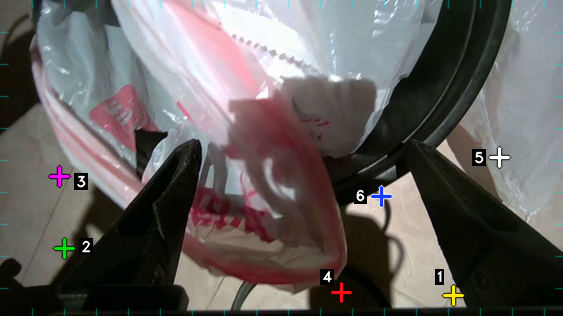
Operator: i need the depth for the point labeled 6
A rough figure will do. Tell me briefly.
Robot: Looks like 16 in.
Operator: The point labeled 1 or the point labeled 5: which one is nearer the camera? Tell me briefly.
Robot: Closer: the point labeled 5
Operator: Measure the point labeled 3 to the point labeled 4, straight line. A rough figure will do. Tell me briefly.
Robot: ~19 in
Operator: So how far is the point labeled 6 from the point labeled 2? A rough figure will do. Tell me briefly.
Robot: 21 in
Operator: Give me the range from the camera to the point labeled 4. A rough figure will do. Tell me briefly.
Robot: Around 17 in.
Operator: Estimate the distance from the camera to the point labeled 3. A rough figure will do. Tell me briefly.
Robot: About 18 in from the camera.
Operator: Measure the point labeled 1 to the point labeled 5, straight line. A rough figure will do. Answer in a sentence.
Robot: The distance is about 9 in.
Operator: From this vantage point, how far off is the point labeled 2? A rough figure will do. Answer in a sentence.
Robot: I'd estimate 19 in.
